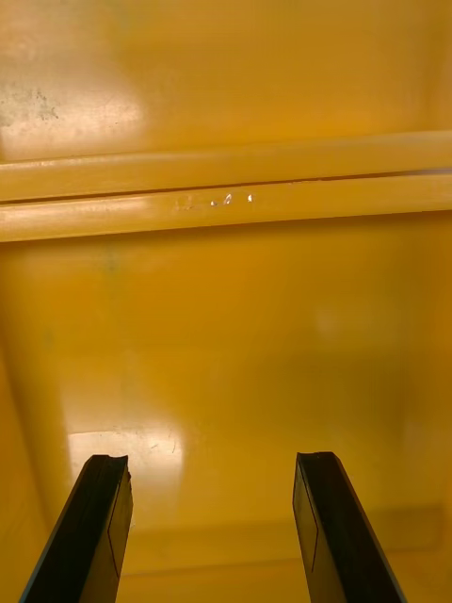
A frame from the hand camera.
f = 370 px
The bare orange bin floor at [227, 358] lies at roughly 24.0 cm from the camera.
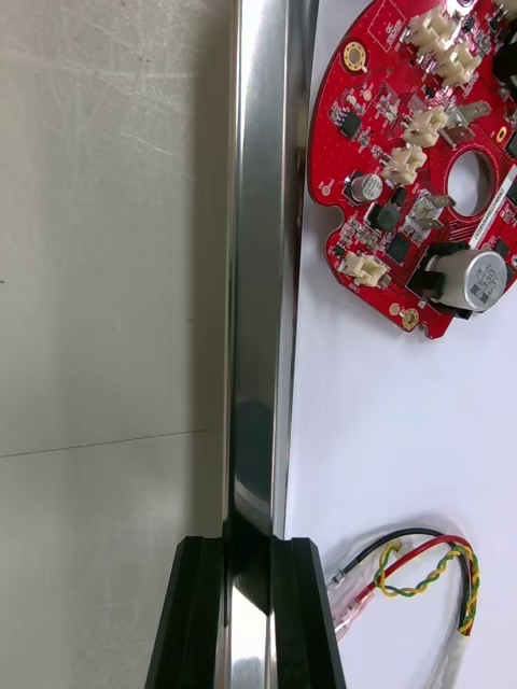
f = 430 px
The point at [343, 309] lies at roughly 12.6 cm from the camera.
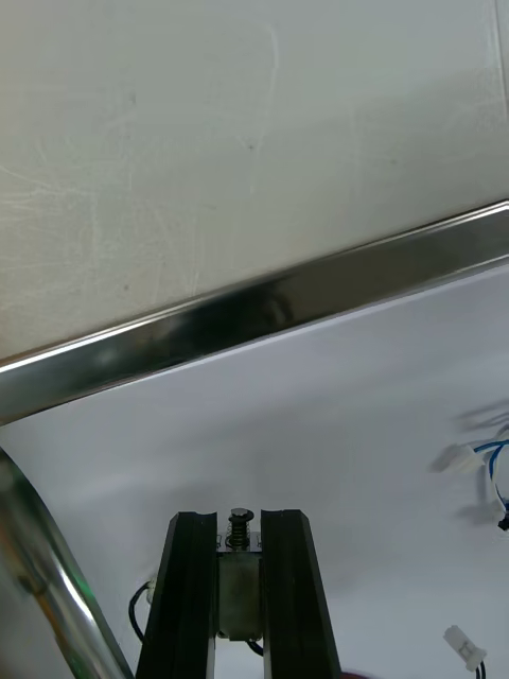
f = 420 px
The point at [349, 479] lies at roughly 12.8 cm from the camera.
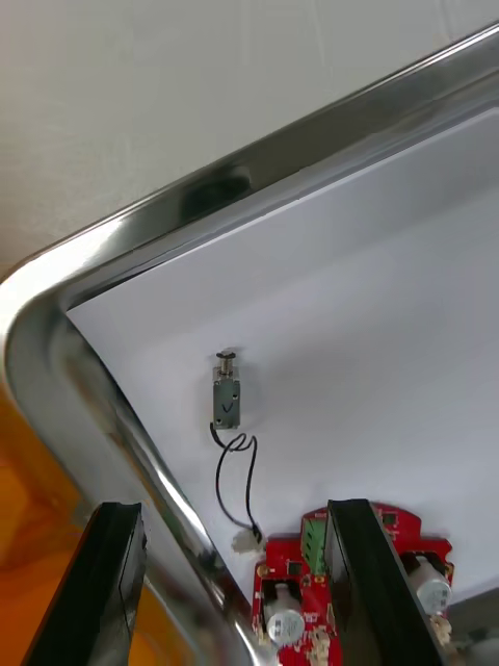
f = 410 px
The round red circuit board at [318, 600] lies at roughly 18.1 cm from the camera.
